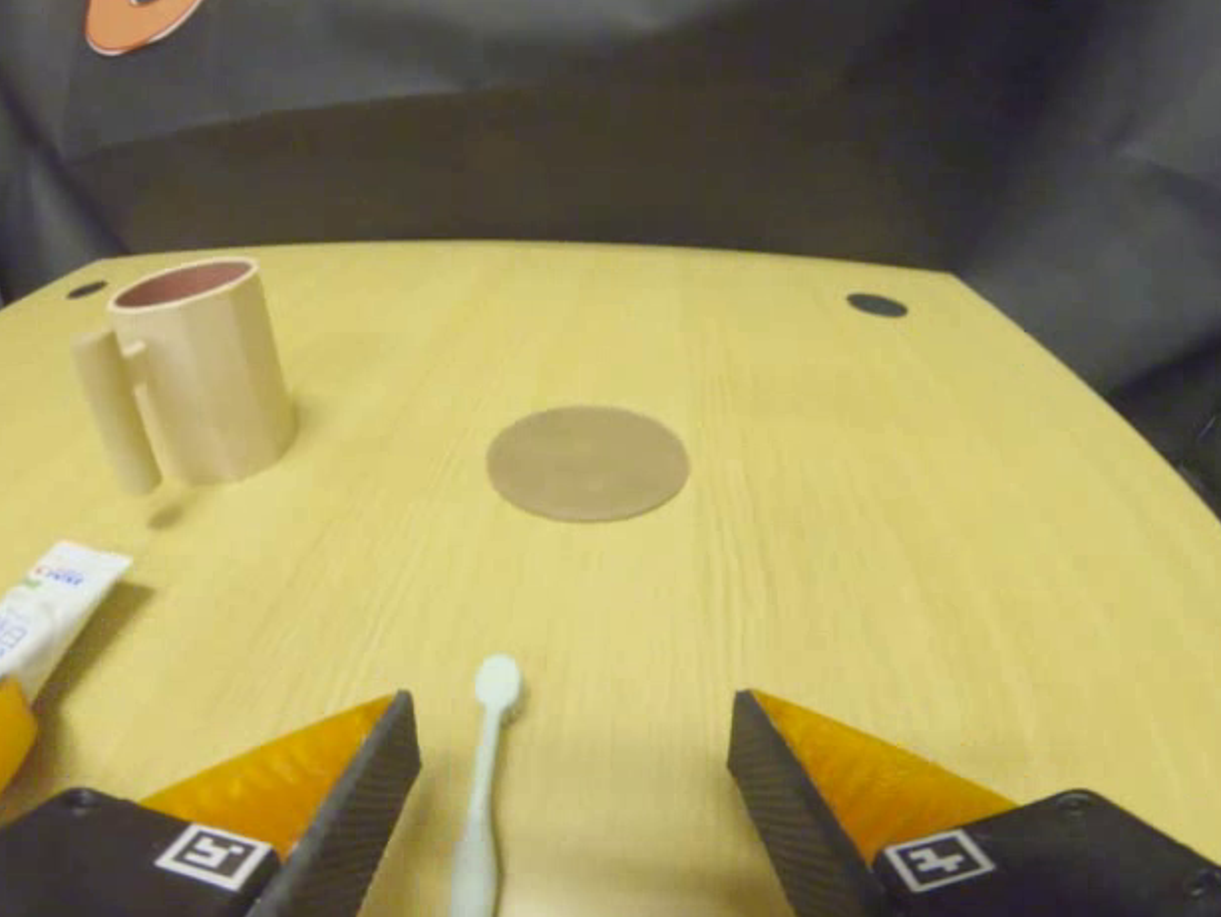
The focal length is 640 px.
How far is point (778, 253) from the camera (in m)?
0.625
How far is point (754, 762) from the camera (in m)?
0.127
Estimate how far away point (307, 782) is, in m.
0.095
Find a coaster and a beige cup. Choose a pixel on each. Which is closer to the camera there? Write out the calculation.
Coaster: at (583, 458), depth ≈ 31.4 cm
Beige cup: at (175, 368), depth ≈ 24.1 cm
Depths: 24.1 < 31.4
Closer: beige cup
